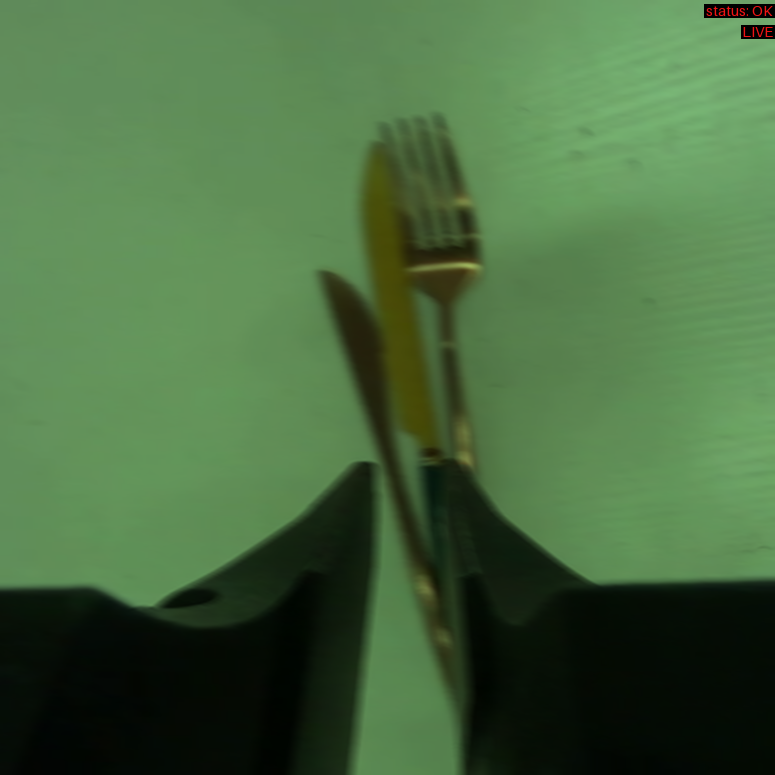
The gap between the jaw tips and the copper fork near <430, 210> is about 105 millimeters.
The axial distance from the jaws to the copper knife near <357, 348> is 84 millimeters.
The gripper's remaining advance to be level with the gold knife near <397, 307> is 89 millimeters.
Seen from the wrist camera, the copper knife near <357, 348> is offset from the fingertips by 22 millimeters left.
